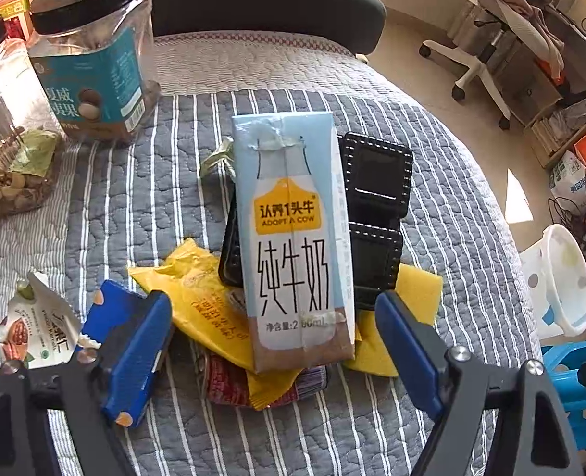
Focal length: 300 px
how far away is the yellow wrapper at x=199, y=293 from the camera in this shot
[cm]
18 centimeters

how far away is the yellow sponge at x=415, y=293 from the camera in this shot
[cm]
21 centimeters

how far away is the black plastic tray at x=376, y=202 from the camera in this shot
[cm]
17 centimeters

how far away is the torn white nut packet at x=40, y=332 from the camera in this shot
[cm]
15 centimeters

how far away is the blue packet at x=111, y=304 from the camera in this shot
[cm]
17 centimeters

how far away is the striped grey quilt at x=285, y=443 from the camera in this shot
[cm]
18 centimeters

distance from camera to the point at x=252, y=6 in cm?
33 centimeters

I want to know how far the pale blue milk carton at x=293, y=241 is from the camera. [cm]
12 centimeters

